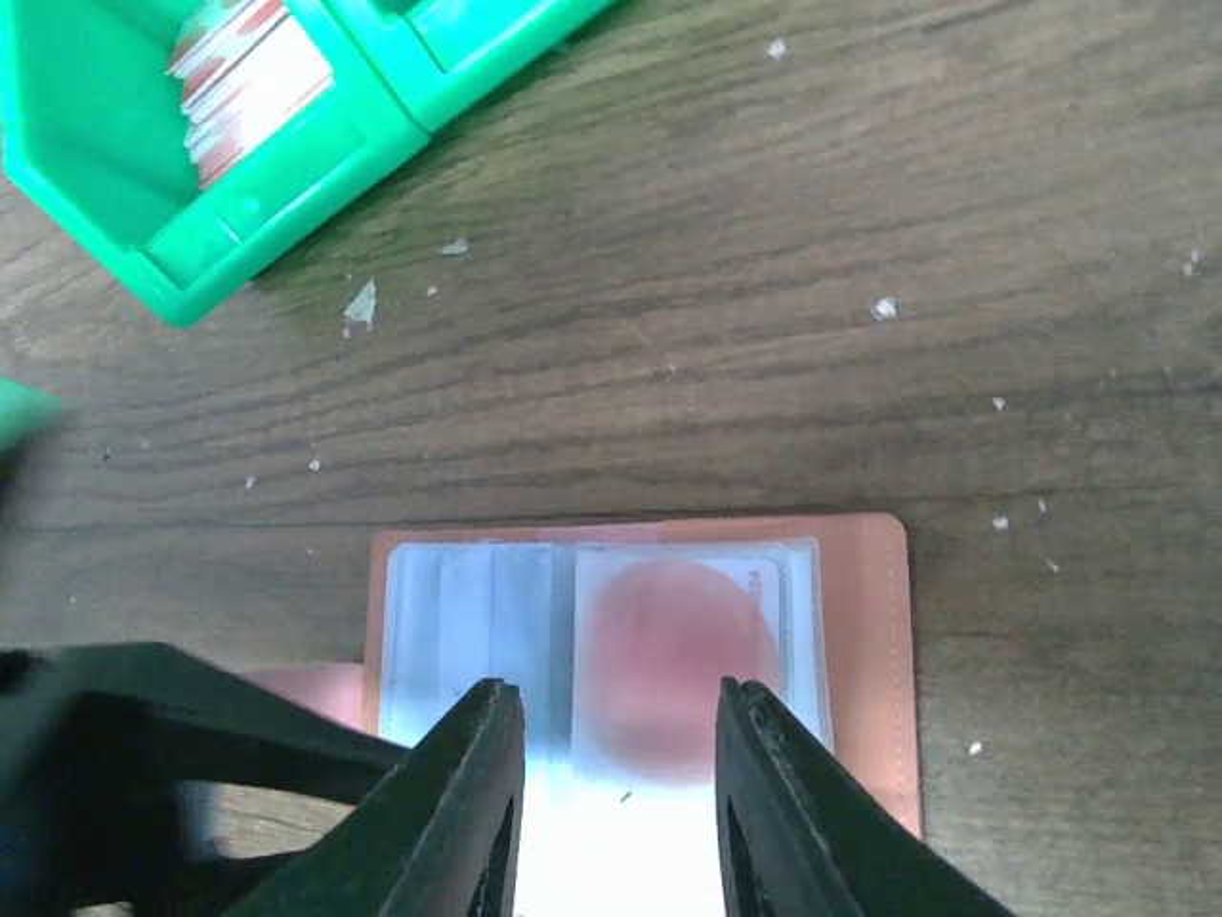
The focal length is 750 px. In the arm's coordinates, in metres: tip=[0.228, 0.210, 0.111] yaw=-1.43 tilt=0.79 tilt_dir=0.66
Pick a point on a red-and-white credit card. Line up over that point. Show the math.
Red-and-white credit card: at (676, 639)
Where the gripper would land: (795, 683)
Gap right in the image: about -0.028 m
Gap up in the image: about 0.010 m
Image right, in the arm's axes = (cos(yaw), sin(yaw)) = (cos(-1.43), sin(-1.43)) = (0.140, -0.990)
Image up, in the arm's axes = (-sin(yaw), cos(yaw)) = (0.990, 0.140)
Move = gap right * image right + gap up * image up = -0.028 * (0.140, -0.990) + 0.010 * (0.990, 0.140) = (0.006, 0.029) m
New position = tip + move = (0.228, 0.210) + (0.006, 0.029) = (0.234, 0.239) m
Length of the move = sqrt(0.006^2 + 0.029^2) = 0.030 m
Already lined up (within 0.02 m)? 0.030 >= 0.02, so no
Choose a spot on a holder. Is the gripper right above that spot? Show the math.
Holder: at (871, 631)
Where the gripper would land: (795, 683)
Gap right in the image: about 0.018 m
Gap up in the image: about 0.012 m
Image right, in the arm's axes = (cos(yaw), sin(yaw)) = (cos(-1.43), sin(-1.43)) = (0.140, -0.990)
Image up, in the arm's axes = (-sin(yaw), cos(yaw)) = (0.990, 0.140)
Move = gap right * image right + gap up * image up = 0.018 * (0.140, -0.990) + 0.012 * (0.990, 0.140) = (0.014, -0.016) m
New position = tip + move = (0.228, 0.210) + (0.014, -0.016) = (0.242, 0.194) m
Length of the move = sqrt(0.014^2 + (-0.016)^2) = 0.021 m
Lined up (within 0.02 m)? 0.021 >= 0.02, so no
